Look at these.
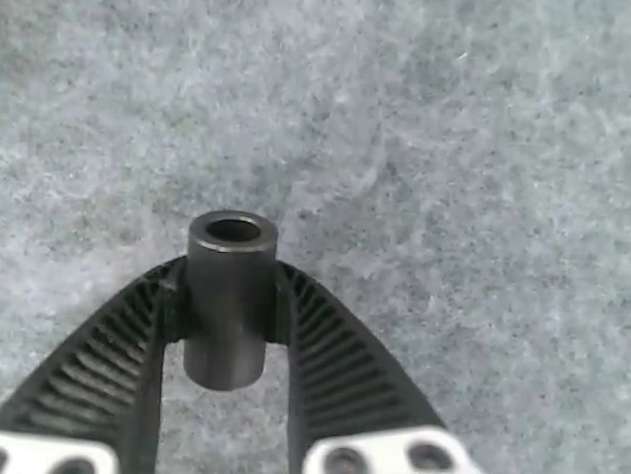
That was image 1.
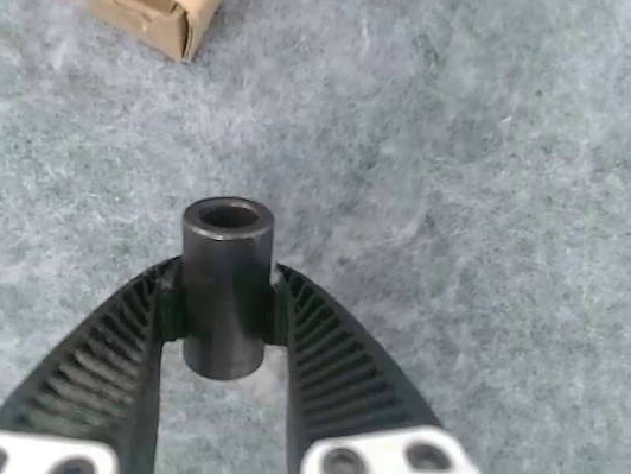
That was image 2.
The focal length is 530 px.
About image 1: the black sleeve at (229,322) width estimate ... 0.7 inches
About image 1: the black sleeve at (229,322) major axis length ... 1.6 inches
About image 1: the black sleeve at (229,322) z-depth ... 4.5 inches
